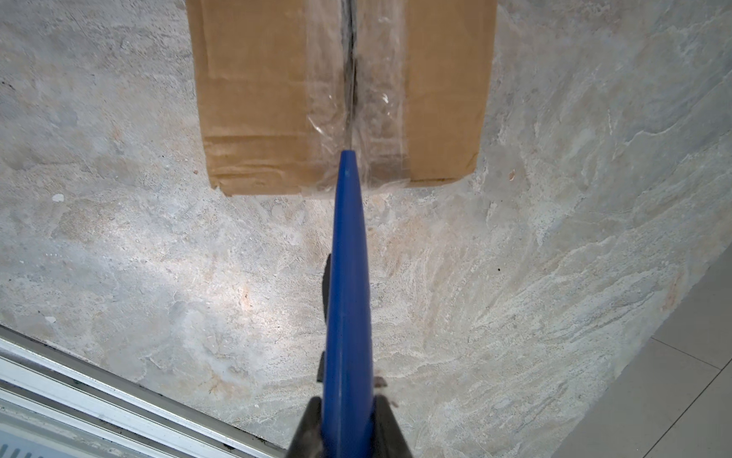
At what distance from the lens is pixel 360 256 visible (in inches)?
3.59

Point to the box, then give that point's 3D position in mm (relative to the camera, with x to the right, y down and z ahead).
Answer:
[258,88], at (-45, -53, 117)

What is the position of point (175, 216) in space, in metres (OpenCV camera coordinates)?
(-0.181, -0.011, 0.255)

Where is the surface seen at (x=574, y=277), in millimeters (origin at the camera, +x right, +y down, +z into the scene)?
(264, 60, 385)

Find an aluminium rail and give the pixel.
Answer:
[83, 399]

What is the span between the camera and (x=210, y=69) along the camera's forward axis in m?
0.112

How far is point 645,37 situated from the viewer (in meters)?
0.348

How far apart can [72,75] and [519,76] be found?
407mm

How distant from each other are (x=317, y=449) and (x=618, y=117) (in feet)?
1.469

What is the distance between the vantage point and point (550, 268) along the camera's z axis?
373mm

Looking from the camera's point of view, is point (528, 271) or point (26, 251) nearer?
point (26, 251)

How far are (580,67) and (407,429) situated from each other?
440mm

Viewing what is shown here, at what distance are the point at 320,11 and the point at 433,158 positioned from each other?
0.074m

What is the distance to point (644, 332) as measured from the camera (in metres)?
0.435

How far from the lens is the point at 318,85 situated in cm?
12.2

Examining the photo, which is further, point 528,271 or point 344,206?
point 528,271

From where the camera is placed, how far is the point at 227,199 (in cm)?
26.4

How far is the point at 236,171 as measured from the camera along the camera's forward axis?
0.119 m

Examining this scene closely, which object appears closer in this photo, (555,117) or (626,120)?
(555,117)
